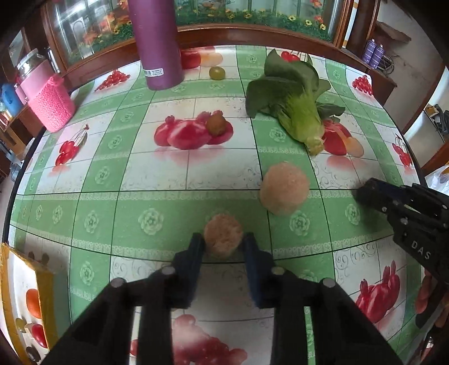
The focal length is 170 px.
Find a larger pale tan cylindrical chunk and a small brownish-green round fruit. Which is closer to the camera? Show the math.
Larger pale tan cylindrical chunk: pixel (284, 189), depth ~ 11.6 cm
Small brownish-green round fruit: pixel (216, 124), depth ~ 16.2 cm
Compare the depths: 11.6 < 16.2
Answer: larger pale tan cylindrical chunk
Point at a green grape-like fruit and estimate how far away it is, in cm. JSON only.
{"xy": [217, 73], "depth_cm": 22.0}
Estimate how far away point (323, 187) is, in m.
0.150
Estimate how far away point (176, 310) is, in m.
0.104
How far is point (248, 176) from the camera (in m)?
0.154
